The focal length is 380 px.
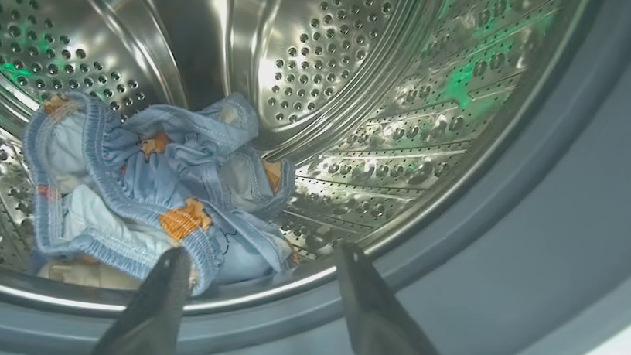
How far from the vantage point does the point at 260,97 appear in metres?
0.439

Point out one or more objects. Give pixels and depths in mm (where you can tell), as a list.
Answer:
- clothes (142, 187)
- grey gasket (474, 265): 161 mm

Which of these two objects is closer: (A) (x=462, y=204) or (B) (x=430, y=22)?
(A) (x=462, y=204)

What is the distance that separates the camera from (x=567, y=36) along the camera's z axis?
0.480 ft

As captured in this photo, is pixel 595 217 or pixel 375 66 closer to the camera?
pixel 595 217

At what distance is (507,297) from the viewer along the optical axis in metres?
0.143

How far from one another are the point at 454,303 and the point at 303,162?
1.045 feet

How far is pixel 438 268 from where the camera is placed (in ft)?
0.566

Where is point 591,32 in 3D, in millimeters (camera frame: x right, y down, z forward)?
(90, -48, 137)

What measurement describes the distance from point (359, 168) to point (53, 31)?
1.083 ft

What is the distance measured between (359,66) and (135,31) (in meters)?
0.240

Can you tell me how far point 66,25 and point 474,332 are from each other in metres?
0.416

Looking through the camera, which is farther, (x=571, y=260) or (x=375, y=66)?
(x=375, y=66)

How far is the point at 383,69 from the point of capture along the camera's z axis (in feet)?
1.459

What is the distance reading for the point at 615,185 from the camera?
0.413 ft

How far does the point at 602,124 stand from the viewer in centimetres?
13.3

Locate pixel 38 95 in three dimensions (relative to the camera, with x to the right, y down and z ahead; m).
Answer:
(-0.281, -0.085, 0.362)

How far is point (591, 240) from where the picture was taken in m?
0.128
